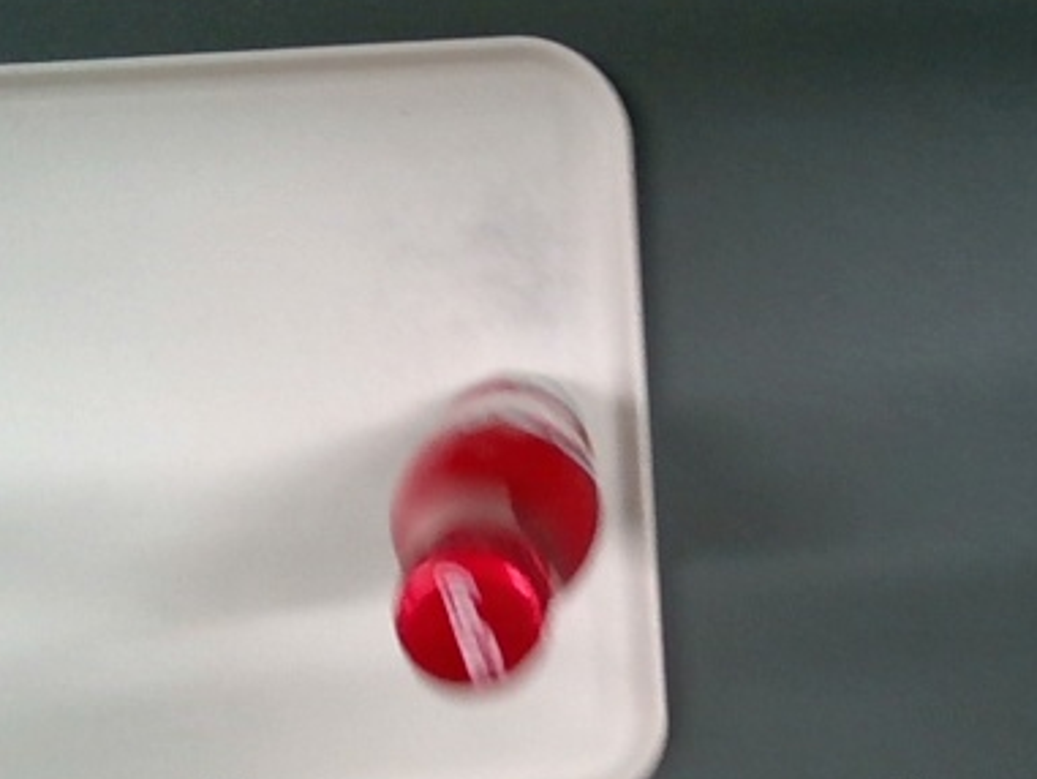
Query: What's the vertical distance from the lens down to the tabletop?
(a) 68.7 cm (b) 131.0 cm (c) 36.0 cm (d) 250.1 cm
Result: c
